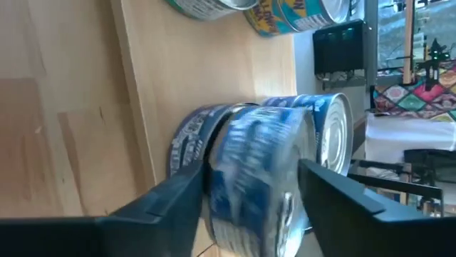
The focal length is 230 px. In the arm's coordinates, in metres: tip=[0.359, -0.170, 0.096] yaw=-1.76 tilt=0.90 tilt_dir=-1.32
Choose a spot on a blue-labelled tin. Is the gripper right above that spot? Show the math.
Blue-labelled tin: pixel (195, 131)
Where the gripper would land: (254, 168)
Offset right in the picture ≈ -0.001 m
Offset up in the picture ≈ 0.017 m
Picture right, in the arm's axes = (cos(yaw), sin(yaw)) = (cos(-1.76), sin(-1.76)) = (-0.188, -0.982)
Picture up, in the arm's axes = (-sin(yaw), cos(yaw)) = (0.982, -0.188)
Move = offset right · picture right + offset up · picture up = -0.001 · (-0.188, -0.982) + 0.017 · (0.982, -0.188) = (0.017, -0.002) m
Goal = tip + move = (0.359, -0.170) + (0.017, -0.002) = (0.376, -0.172) m
Distance to move = √(0.017² + (-0.002)²) = 0.017 m
Lined up (within 0.02 m)? 0.017 < 0.02, so yes
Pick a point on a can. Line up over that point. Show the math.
Can: pixel (257, 213)
Where the gripper would land: (254, 168)
Offset right in the picture ≈ -0.007 m
Offset up in the picture ≈ -0.017 m
Picture right, in the arm's axes = (cos(yaw), sin(yaw)) = (cos(-1.76), sin(-1.76)) = (-0.188, -0.982)
Picture up, in the arm's axes = (-sin(yaw), cos(yaw)) = (0.982, -0.188)
Move = offset right · picture right + offset up · picture up = -0.007 · (-0.188, -0.982) + (-0.017) · (0.982, -0.188) = (-0.015, 0.010) m
Goal = tip + move = (0.359, -0.170) + (-0.015, 0.010) = (0.344, -0.160) m
Distance to move = √((-0.015)² + 0.010²) = 0.018 m
Lined up before the move (within 0.02 m)? 0.018 < 0.02, so yes
